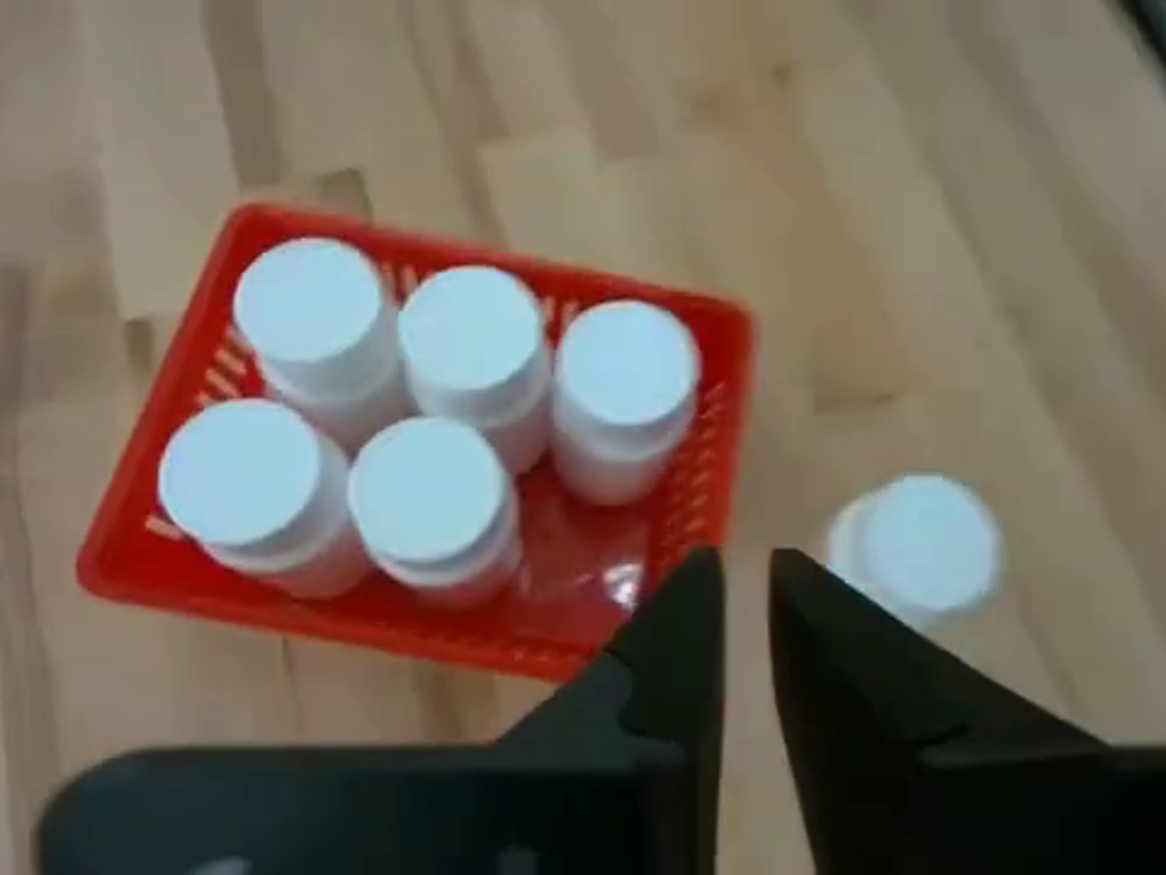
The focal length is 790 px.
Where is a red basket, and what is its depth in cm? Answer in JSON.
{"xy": [603, 555], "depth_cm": 25.6}
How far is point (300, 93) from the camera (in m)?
0.302
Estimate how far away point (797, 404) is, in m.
0.286
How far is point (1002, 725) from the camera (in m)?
0.060
